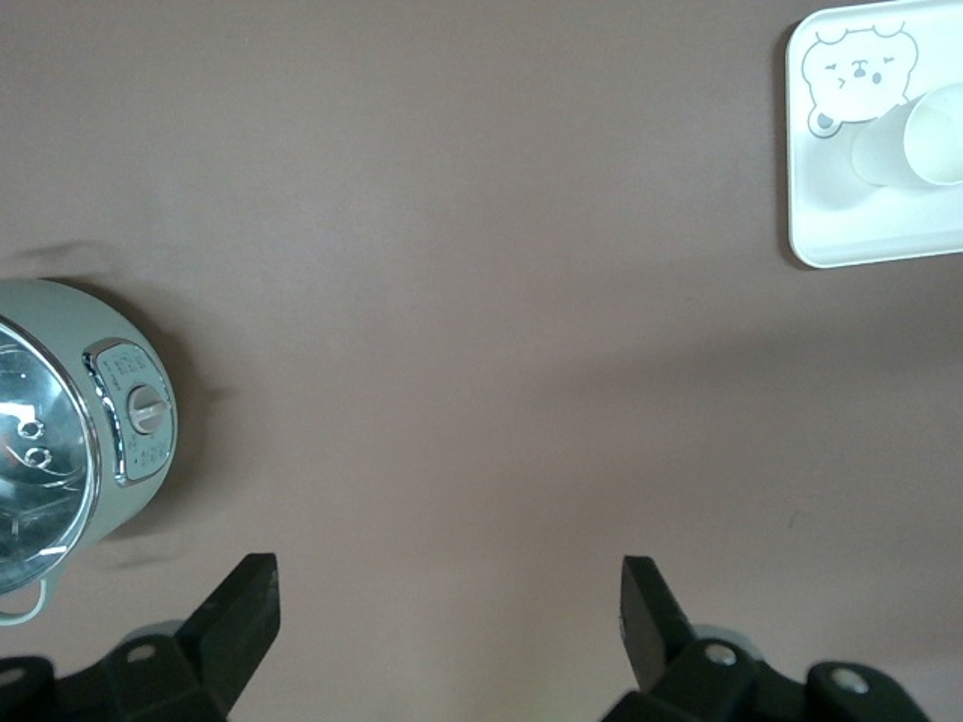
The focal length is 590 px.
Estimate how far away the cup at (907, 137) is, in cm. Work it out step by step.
Physical size ≈ 7.2 cm
Opposite edges: (907, 104), (907, 187)
Size in pixels = 187 - 104 = 83 px
Depth = focal length * physical size / size in pixels = 590 * 7.2 / 83 = 51.2 cm
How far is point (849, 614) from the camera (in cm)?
61.9
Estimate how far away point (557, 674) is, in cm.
62.7
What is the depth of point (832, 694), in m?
0.092
